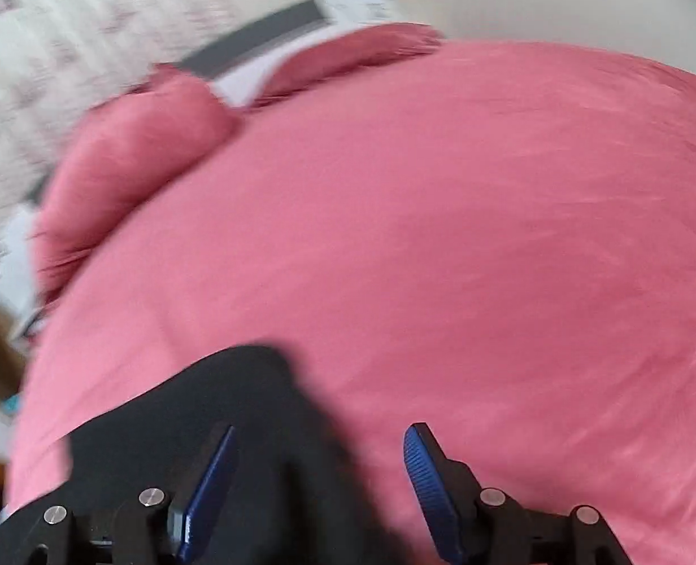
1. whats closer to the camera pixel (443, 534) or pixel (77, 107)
pixel (443, 534)
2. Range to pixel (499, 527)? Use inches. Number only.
2.2
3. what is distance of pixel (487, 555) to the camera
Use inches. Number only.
1.9
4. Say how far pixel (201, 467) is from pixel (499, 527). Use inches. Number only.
2.9
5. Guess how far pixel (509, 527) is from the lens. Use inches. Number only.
2.2
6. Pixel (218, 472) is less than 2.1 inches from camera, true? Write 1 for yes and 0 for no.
0
